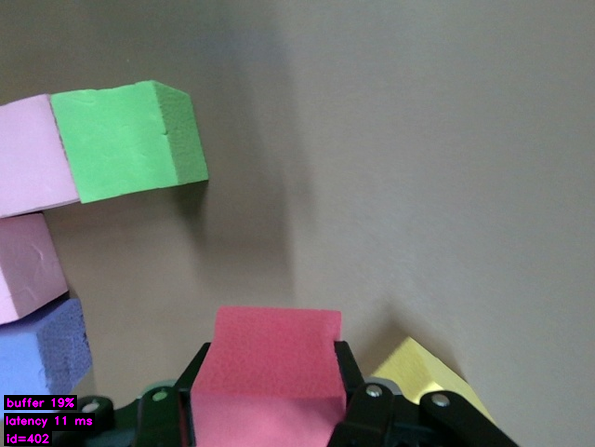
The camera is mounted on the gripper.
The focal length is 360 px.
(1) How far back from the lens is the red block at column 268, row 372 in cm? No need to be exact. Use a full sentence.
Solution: The red block at column 268, row 372 appears at a camera distance of 13cm.
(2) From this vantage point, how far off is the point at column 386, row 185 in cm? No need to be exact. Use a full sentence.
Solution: Judging by eye, the point at column 386, row 185 is 26cm from the camera.
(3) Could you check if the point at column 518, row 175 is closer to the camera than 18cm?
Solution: no
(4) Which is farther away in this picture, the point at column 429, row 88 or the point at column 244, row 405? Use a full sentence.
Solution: Of the point at column 429, row 88 and the point at column 244, row 405, the more remote from the camera is the point at column 429, row 88.
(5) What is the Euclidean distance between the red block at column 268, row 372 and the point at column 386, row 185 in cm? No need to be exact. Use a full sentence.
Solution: The distance from the red block at column 268, row 372 to the point at column 386, row 185 is 17cm.
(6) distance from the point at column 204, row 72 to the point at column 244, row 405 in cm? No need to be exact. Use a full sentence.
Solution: Between the point at column 204, row 72 and the point at column 244, row 405, the distance is 22cm.
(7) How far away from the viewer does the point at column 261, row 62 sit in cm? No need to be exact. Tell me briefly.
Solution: The point at column 261, row 62 sits 25cm from the camera.
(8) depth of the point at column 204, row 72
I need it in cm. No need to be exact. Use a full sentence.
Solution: Along the camera's viewing axis, the point at column 204, row 72 is 25cm out.
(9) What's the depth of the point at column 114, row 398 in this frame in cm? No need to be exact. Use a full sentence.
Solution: Measured from the camera, the point at column 114, row 398 is 30cm away.
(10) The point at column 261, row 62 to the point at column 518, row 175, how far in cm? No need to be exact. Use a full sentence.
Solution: The actual distance between the point at column 261, row 62 and the point at column 518, row 175 is close to 20cm.
